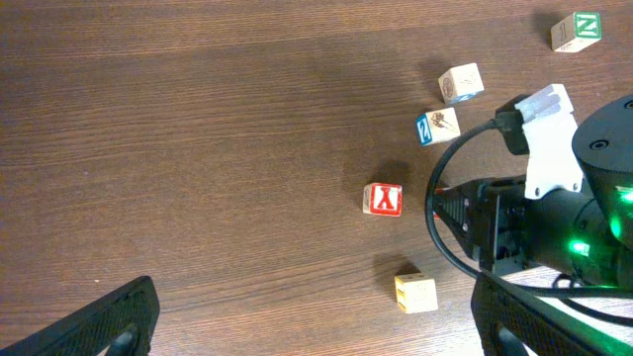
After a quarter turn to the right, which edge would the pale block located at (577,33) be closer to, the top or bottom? Bottom
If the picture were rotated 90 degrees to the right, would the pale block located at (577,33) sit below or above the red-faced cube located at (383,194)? Below
